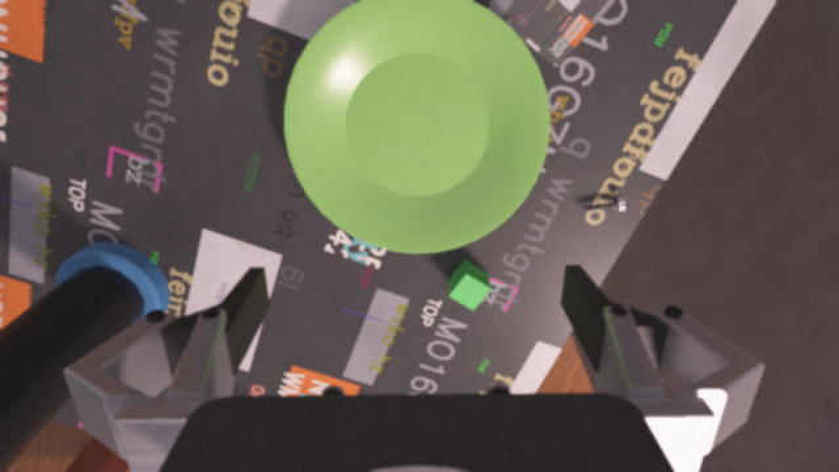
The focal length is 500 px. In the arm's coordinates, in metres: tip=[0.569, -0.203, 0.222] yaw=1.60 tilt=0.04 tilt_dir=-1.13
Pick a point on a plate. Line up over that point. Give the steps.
Plate: pixel (417, 122)
Going straight down, the gripper lands at: (426, 129)
Offset right in the picture ≈ -0.007 m
Offset up in the picture ≈ 0.005 m
Picture right, in the arm's axes = (cos(yaw), sin(yaw)) = (cos(1.60), sin(1.60)) = (-0.029, 1.000)
Picture up, in the arm's axes = (-sin(yaw), cos(yaw)) = (-1.000, -0.029)
Move = offset right × picture right + offset up × picture up = -0.007 × (-0.029, 1.000) + 0.005 × (-1.000, -0.029) = (-0.005, -0.007) m
Goal = tip + move = (0.569, -0.203) + (-0.005, -0.007) = (0.564, -0.210) m
Distance to move = √((-0.005)² + (-0.007)²) = 0.009 m
Already lined up (within 0.02 m)? 0.009 < 0.02, so yes
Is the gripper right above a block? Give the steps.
Block: pixel (468, 285)
Going straight down, the gripper lands at: (426, 129)
Offset right in the picture ≈ 0.034 m
Offset up in the picture ≈ -0.124 m
Picture right, in the arm's axes = (cos(yaw), sin(yaw)) = (cos(1.60), sin(1.60)) = (-0.029, 1.000)
Picture up, in the arm's axes = (-sin(yaw), cos(yaw)) = (-1.000, -0.029)
Move = offset right × picture right + offset up × picture up = 0.034 × (-0.029, 1.000) + (-0.124) × (-1.000, -0.029) = (0.123, 0.038) m
Goal = tip + move = (0.569, -0.203) + (0.123, 0.038) = (0.692, -0.165) m
Distance to move = √(0.123² + 0.038²) = 0.129 m
Lined up (within 0.02 m)? 0.129 ≥ 0.02, so no
